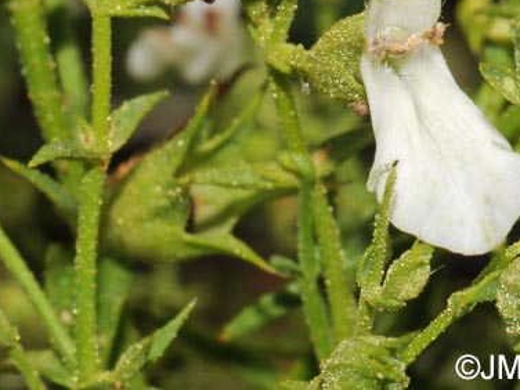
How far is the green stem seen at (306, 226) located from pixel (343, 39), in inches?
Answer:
0.4 inches
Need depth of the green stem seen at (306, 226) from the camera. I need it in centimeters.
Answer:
9.0 centimeters
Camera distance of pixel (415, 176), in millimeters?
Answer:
83 millimeters
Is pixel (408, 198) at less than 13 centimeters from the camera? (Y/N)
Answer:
Y
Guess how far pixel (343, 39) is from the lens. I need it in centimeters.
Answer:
8.5 centimeters
